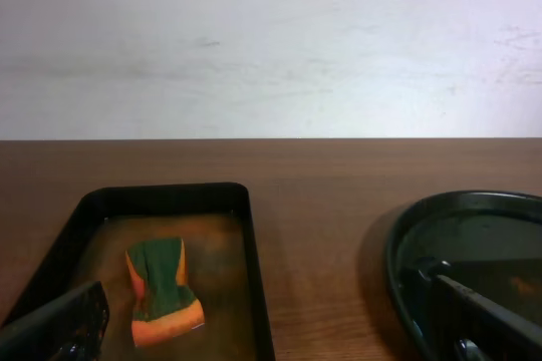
The distance between the lens and the tray at (212,199) is 39.7 centimetres.
For the fingers to line up with the tray at (212,199), the hand should shift 6.9 centimetres to the left.
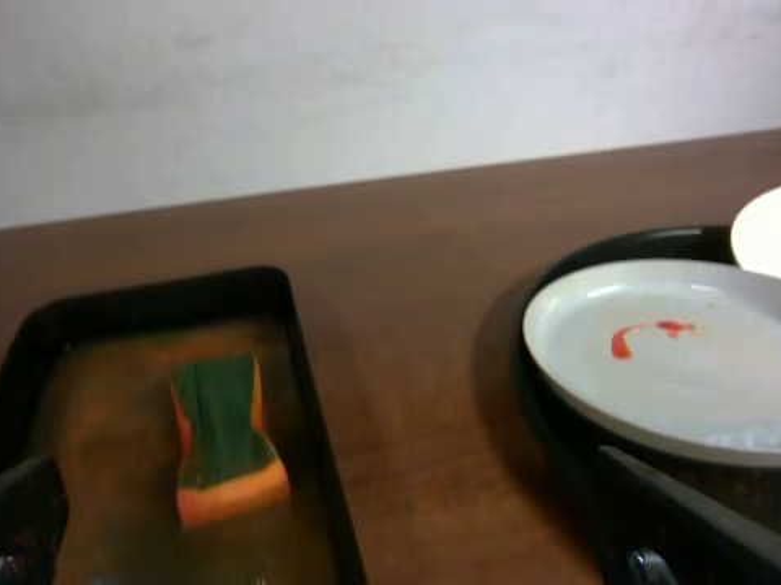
The distance between the lens and the tray at (78,403) is 34.4 centimetres.
For the fingers to line up with the plate at (687,350), the hand should shift 22.3 centimetres to the right.
